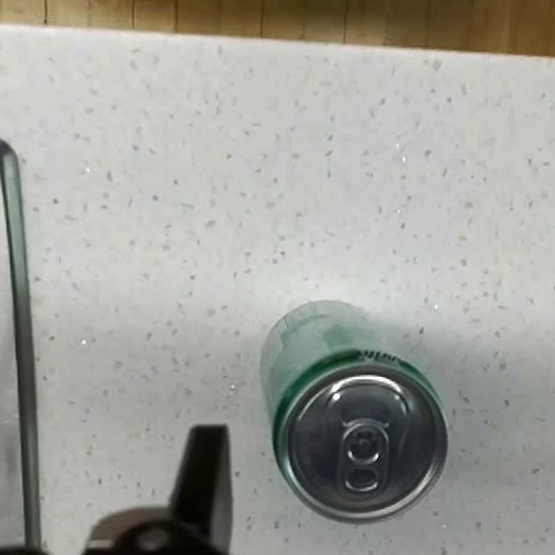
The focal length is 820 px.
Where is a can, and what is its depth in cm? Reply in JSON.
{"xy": [355, 409], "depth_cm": 25.0}
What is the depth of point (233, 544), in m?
0.376
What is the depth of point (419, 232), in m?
0.347
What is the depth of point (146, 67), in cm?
32.2
